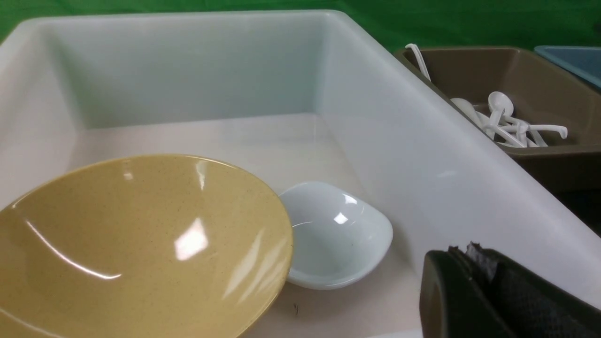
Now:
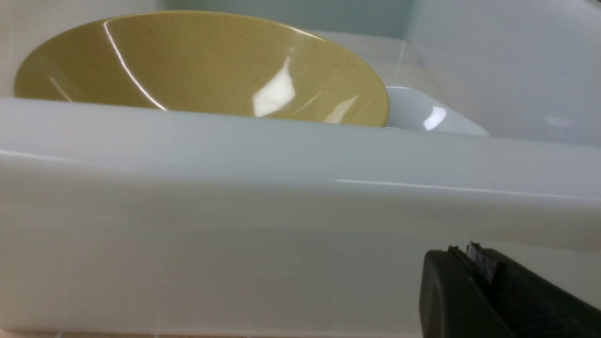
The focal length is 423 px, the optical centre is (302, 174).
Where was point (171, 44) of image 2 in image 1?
[92, 202]
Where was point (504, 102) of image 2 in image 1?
[401, 185]
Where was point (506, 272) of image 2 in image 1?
on the gripper
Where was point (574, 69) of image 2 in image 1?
[445, 169]
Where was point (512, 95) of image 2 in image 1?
[406, 180]
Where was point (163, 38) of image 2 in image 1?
[83, 198]
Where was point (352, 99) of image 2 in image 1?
[267, 224]
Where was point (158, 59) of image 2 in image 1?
[82, 219]
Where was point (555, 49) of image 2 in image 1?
[428, 148]
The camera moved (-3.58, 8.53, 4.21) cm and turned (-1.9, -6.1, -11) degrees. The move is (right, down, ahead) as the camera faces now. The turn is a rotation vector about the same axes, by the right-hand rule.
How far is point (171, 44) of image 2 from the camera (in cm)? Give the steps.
In image 1: (92, 202)
Lens distortion: small
Without the rotation = (92, 202) rotated by (1.9, 6.1, 11) degrees = (145, 153)
Shift in y = 153 - 44 = 109 px
Pixels from centre = 153 - 174 = -21 px
Depth = (focal length * move down - pixels from centre * move ahead) / shift = (423 * 8.53 - (-21) * 4.21) / 109 = (3608.19 - (-88.41)) / 109 = 3696.6 / 109 = 33.9 cm
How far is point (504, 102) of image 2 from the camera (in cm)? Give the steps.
In image 1: (401, 185)
Lens distortion: small
Without the rotation = (401, 185) rotated by (1.9, 6.1, 11) degrees = (447, 195)
Shift in y = 195 - 102 = 93 px
Pixels from centre = 195 - 174 = 21 px
Depth = (focal length * move down - pixels from centre * move ahead) / shift = (423 * 8.53 - 21 * 4.21) / 93 = (3608.19 - 88.41) / 93 = 3519.78 / 93 = 37.8 cm
